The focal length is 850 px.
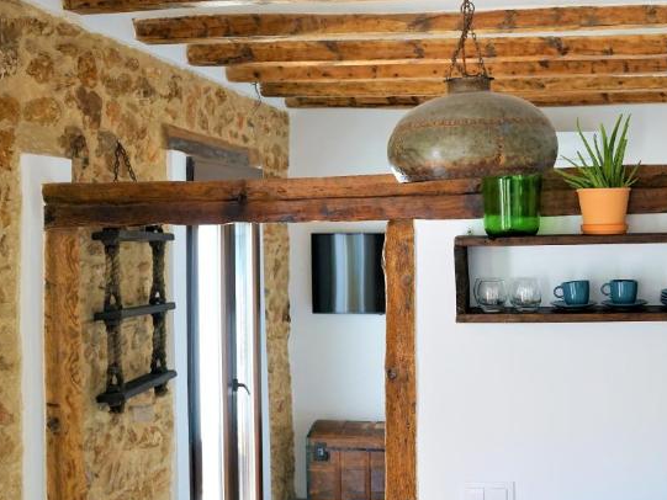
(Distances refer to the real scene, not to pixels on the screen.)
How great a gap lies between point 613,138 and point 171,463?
2.43 m

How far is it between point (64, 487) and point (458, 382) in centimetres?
138

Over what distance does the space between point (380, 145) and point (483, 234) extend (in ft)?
10.1

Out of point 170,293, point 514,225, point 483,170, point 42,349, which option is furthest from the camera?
point 170,293

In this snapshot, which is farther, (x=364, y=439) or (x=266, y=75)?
(x=364, y=439)

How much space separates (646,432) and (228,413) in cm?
272

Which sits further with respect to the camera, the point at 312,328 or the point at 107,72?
the point at 312,328

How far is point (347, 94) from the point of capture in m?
4.84

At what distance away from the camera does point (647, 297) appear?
2528mm

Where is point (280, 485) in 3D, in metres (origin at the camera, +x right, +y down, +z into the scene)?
(-0.32, 1.48, 5.51)

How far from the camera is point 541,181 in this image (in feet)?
8.17

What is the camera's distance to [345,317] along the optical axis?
18.7ft

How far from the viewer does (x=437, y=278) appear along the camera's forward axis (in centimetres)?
269

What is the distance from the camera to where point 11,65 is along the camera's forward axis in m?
2.79

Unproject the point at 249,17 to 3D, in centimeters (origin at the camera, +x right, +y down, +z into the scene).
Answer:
(-33, -92, 339)

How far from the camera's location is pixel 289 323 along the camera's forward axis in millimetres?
5752

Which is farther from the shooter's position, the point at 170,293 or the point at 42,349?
the point at 170,293

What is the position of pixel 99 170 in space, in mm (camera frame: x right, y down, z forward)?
(-869, -303, 3317)

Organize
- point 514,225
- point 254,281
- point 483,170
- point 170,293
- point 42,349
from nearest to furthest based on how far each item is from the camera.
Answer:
1. point 483,170
2. point 514,225
3. point 42,349
4. point 170,293
5. point 254,281

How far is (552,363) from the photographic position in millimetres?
2609

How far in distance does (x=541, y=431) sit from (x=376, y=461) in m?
2.83

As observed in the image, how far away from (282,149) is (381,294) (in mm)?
1143

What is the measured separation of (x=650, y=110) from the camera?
208 inches
